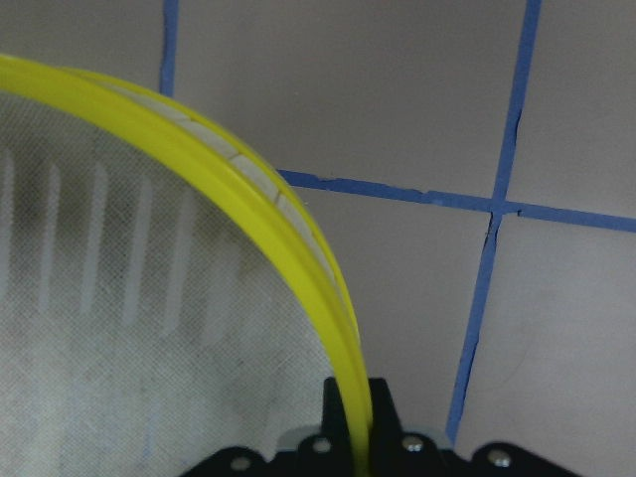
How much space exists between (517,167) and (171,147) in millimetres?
275

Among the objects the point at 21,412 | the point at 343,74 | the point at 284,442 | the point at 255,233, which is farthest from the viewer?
the point at 343,74

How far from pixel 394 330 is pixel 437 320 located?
1.30 inches

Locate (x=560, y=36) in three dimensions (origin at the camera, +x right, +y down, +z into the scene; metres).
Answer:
(0.156, -0.131, 0.300)

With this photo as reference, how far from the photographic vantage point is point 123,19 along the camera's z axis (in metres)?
0.300

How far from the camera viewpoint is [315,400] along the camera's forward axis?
0.154 m

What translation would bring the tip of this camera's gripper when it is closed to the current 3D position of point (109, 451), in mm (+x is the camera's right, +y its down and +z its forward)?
(-87, 17, 4)

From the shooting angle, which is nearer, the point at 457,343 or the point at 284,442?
the point at 284,442

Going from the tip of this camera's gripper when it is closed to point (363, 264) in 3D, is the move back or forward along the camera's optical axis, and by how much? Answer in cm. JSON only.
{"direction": "forward", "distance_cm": 17.1}

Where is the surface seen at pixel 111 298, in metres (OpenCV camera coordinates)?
(-0.069, 0.021, 0.149)

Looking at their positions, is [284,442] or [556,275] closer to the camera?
[284,442]

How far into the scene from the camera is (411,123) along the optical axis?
31.2 centimetres

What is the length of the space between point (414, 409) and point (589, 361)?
13.7 cm

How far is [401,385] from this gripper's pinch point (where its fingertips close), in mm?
203

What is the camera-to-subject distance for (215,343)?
6.06 inches

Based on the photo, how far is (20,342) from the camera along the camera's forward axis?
15.2 cm

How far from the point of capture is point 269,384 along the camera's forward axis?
0.511 ft

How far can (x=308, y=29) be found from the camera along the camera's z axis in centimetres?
30.1

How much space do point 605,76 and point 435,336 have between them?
21.3 centimetres

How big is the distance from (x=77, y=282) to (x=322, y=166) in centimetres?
19.8

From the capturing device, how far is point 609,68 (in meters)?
0.304

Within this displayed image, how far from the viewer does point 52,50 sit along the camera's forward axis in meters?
0.303

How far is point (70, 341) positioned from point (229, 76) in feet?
0.689

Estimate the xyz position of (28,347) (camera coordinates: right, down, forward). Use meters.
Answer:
(-0.099, 0.037, 0.153)

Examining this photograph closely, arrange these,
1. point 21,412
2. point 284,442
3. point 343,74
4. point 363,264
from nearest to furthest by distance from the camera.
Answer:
point 284,442 < point 21,412 < point 343,74 < point 363,264

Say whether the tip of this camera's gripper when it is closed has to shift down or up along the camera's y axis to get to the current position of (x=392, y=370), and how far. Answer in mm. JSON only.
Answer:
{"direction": "down", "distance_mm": 42}

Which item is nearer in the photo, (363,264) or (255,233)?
(255,233)
